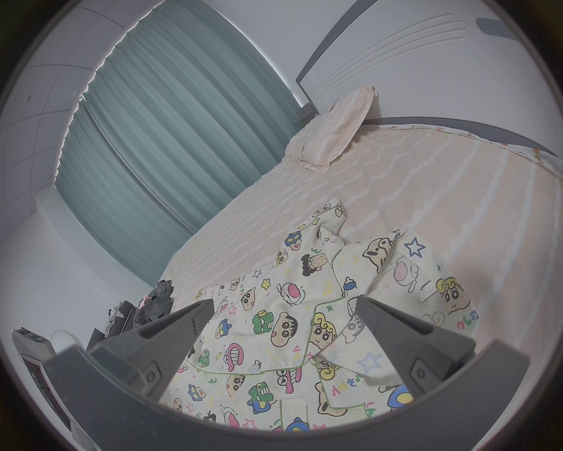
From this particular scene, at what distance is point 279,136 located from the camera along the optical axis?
4.493ft

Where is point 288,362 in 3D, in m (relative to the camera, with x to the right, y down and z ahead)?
(0.010, 0.187, 0.164)

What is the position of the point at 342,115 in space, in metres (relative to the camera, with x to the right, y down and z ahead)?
(0.241, -0.431, 0.491)

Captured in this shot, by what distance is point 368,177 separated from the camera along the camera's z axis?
33.9 centimetres

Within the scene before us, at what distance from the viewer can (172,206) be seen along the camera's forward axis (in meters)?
1.457

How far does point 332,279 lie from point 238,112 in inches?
59.93

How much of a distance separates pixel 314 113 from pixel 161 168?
5.036 ft

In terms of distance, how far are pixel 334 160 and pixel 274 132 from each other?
108.9cm

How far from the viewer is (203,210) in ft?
5.085

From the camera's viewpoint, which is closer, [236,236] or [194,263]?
[236,236]

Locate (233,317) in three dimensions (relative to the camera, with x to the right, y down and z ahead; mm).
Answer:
(-102, 198, 289)

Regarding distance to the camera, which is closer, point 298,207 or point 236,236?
point 298,207

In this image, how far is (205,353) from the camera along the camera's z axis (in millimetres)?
254

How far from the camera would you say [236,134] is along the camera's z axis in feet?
4.089

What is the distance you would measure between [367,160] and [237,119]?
1290 mm

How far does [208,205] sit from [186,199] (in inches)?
9.60

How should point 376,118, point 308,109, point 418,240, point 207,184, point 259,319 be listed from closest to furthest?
point 418,240 → point 259,319 → point 376,118 → point 308,109 → point 207,184

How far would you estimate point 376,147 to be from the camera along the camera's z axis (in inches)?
15.77

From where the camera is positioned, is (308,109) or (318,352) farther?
(308,109)

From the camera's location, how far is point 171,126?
1.077 meters

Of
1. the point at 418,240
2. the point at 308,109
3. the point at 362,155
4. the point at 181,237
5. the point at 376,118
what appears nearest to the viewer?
the point at 418,240

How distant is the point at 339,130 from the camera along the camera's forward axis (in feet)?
1.660
